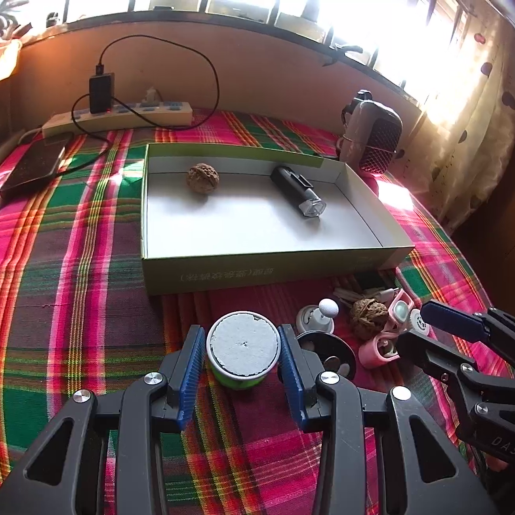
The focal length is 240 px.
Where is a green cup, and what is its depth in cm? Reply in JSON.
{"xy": [242, 357], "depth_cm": 10.3}
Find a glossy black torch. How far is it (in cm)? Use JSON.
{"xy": [297, 191], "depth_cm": 22.7}
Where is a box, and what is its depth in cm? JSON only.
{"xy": [264, 266], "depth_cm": 14.8}
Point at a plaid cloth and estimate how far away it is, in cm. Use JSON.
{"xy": [54, 285], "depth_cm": 13.1}
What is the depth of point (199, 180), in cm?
20.1
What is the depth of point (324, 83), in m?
0.411
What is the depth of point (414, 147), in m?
0.557
